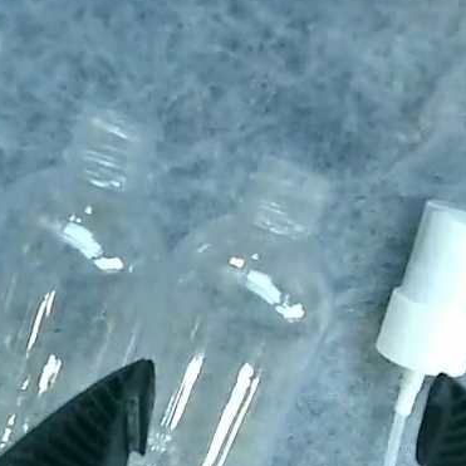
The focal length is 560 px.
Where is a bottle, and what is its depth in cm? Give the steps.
Location: (239, 315)
Edge pixels: (138, 345), (291, 401)
Size in the image = √((291 − 138)² + (401 − 345)²) = 163 px
Actual size ≈ 4.8 cm
Distance from the camera = focal length × actual size ÷ size in the image = 560 × 4.8 ÷ 163 = 16.5 cm
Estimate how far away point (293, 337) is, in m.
0.159
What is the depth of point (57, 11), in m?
0.136
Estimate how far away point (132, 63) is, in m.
0.139
